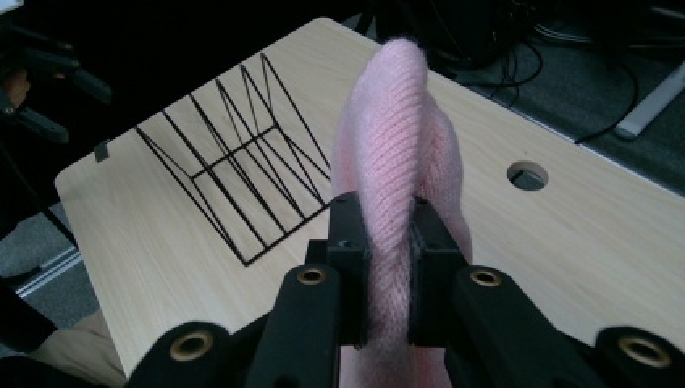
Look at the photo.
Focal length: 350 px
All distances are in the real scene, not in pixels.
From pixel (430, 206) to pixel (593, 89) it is 173.1 cm.
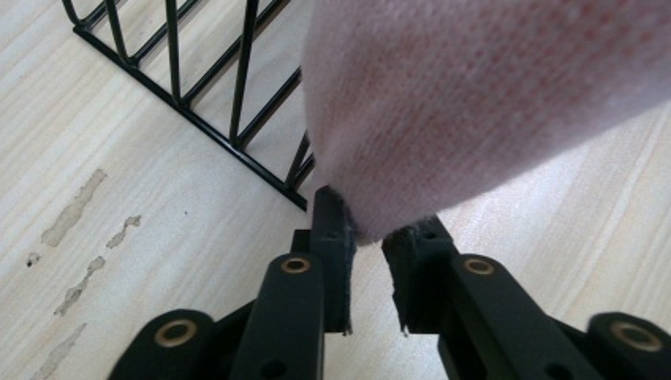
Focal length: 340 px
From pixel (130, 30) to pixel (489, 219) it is 19.8 cm.
